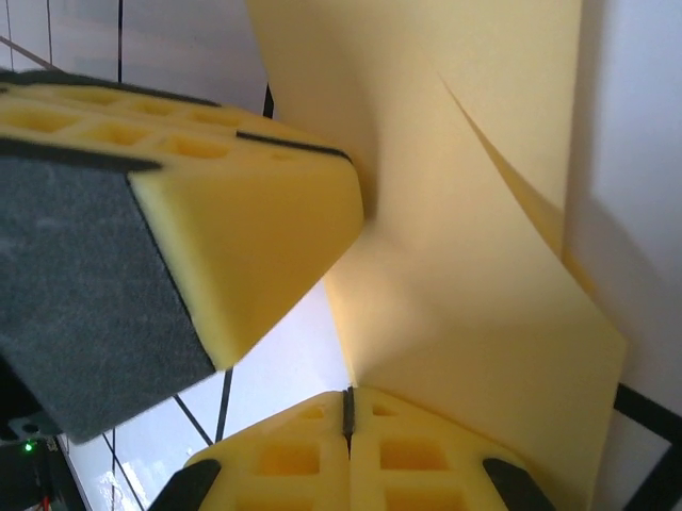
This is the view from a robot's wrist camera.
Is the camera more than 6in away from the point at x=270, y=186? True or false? False
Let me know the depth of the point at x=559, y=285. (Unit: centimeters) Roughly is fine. 6cm
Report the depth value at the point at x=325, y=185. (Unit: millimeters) 72mm
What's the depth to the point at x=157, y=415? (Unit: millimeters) 190mm
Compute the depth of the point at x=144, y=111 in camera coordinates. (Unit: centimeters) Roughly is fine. 8cm
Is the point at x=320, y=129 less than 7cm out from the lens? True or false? False
